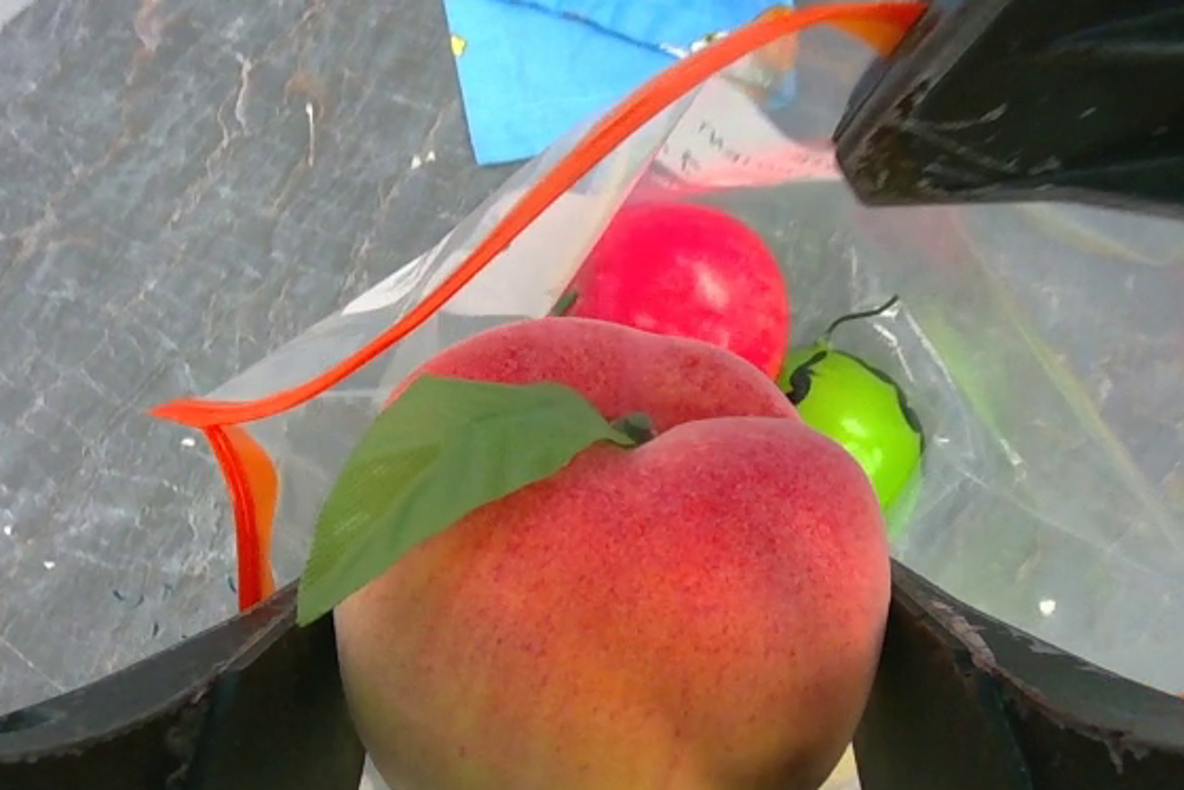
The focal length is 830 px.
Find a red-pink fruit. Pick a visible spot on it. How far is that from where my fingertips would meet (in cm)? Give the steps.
Where the fingertips would meet: pixel (609, 555), depth ~ 14.9 cm
Red-pink fruit: pixel (606, 676), depth ~ 8.7 cm
Ahead = object depth - fingertip depth = 8.7 - 14.9 = -6.2 cm
Right of the fingertips ~ 0.1 cm
Down from the fingertips ~ 0.5 cm
Distance = sqrt(ahead**2 + right**2 + down**2) = sqrt((-6.2)**2 + 0.1**2 + 0.5**2) = 6.2 cm
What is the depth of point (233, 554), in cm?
33.6
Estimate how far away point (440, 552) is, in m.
0.092
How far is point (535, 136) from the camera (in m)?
0.387
